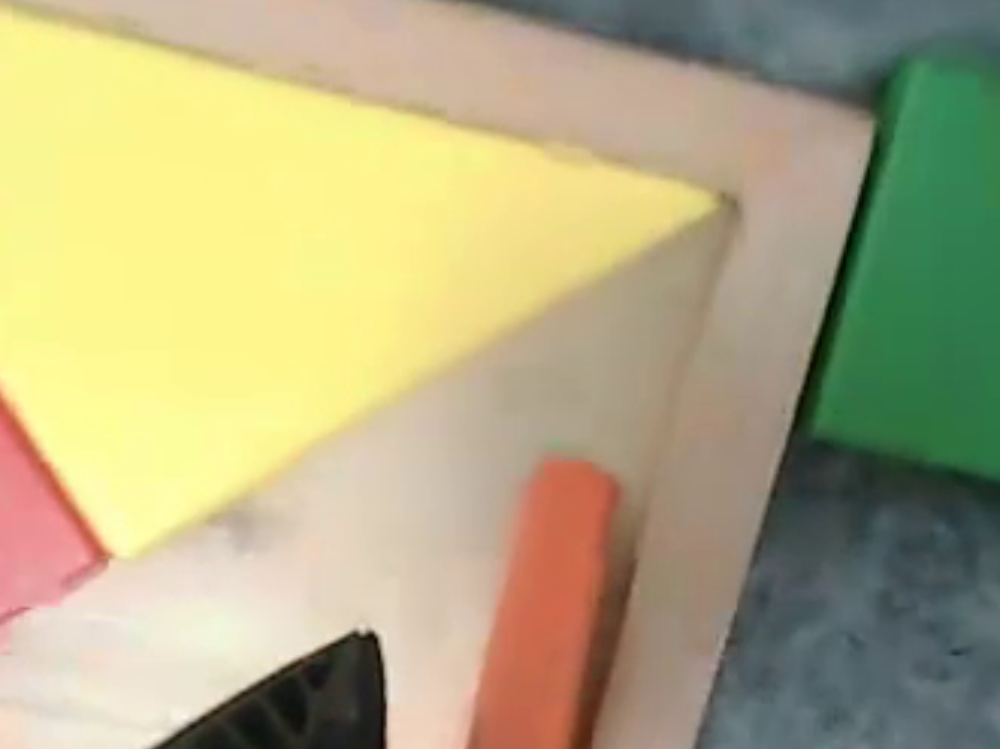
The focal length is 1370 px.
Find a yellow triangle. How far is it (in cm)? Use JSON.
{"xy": [194, 258], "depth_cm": 13.9}
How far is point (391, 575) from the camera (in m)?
0.15
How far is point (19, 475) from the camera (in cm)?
14.3
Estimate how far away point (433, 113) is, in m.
0.14
